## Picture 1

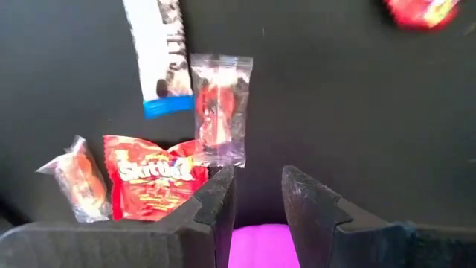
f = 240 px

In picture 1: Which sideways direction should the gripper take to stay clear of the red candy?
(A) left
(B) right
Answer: (B) right
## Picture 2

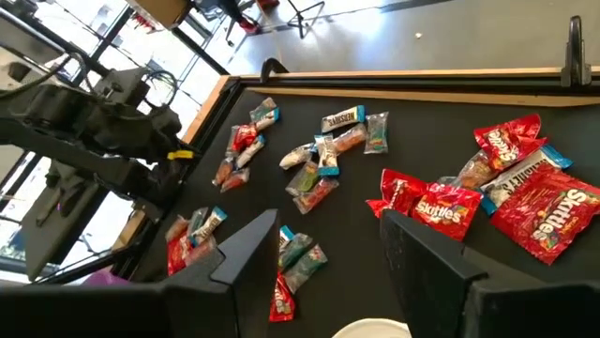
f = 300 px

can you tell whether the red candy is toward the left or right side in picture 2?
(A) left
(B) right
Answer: (B) right
